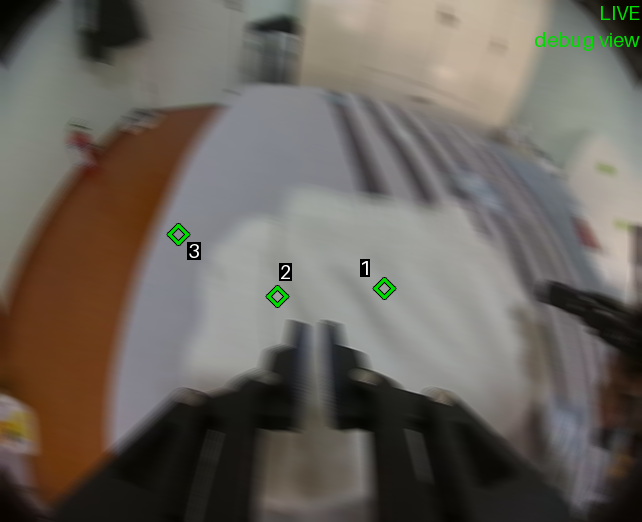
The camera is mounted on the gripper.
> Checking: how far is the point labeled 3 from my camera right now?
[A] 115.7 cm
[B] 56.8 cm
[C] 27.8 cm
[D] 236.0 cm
C
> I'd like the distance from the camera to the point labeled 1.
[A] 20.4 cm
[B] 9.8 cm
A
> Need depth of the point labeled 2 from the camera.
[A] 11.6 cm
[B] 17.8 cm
B
